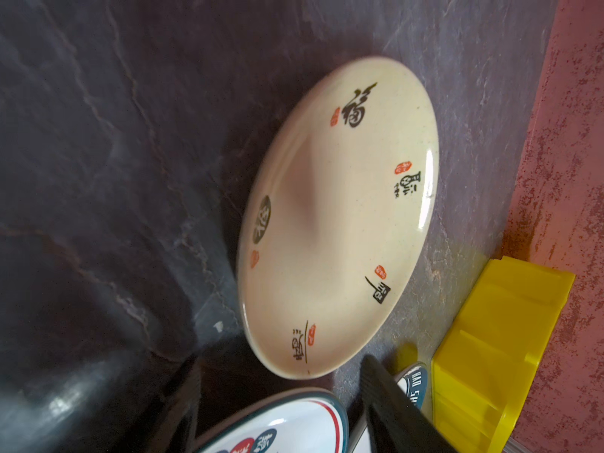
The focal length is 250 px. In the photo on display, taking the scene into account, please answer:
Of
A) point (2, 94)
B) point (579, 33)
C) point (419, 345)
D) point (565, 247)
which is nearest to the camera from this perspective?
point (2, 94)

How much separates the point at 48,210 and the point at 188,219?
0.122 ft

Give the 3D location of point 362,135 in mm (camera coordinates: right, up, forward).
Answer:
(29, 41, 126)

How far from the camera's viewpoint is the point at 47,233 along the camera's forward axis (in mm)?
62

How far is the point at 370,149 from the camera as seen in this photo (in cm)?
13.4

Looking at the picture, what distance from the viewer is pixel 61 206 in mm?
63

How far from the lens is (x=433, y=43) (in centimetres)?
16.5

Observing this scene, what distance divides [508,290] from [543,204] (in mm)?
161

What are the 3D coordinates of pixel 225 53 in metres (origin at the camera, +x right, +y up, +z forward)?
(-0.025, 0.054, 0.082)

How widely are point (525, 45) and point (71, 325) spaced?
1.402 feet

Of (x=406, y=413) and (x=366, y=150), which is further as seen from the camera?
(x=366, y=150)

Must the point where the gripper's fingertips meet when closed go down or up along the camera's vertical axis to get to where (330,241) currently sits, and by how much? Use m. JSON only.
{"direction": "up", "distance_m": 0.042}

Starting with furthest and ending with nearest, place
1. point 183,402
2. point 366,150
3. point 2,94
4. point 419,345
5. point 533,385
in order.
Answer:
point 533,385 > point 419,345 > point 366,150 > point 183,402 > point 2,94

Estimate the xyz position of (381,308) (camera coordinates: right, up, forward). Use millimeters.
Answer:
(52, -52, 177)

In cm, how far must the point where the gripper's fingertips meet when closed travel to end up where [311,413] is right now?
8.3

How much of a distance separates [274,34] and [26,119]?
3.07 inches

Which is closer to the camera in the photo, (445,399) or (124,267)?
(124,267)

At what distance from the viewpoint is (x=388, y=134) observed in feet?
0.447

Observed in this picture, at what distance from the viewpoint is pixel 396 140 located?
14.2cm

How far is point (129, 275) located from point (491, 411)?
434mm

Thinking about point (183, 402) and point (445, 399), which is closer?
point (183, 402)

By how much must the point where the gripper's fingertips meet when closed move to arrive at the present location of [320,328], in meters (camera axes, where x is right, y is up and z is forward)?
(0.018, -0.004, 0.050)

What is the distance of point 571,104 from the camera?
0.387 meters

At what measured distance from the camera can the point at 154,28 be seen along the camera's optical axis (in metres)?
0.067

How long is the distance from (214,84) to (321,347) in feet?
0.430

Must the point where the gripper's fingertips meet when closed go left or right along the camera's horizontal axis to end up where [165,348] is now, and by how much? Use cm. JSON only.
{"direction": "left", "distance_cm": 4.5}

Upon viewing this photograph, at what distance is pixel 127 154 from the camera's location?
0.070m
